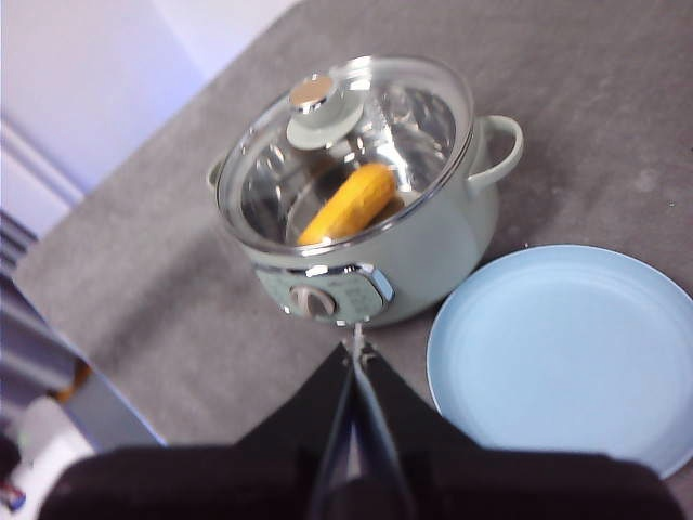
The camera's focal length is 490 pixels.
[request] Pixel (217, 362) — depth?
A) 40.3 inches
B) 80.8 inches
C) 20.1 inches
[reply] C
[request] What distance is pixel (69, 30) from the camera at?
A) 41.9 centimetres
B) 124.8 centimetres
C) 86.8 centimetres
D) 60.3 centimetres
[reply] B
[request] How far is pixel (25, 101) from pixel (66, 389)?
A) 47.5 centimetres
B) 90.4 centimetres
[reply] B
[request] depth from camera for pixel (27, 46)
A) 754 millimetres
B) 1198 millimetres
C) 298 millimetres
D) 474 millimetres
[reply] B
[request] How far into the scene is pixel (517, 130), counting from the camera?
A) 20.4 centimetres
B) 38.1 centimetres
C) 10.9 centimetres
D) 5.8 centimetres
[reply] B
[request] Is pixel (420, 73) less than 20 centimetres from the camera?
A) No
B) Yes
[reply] A
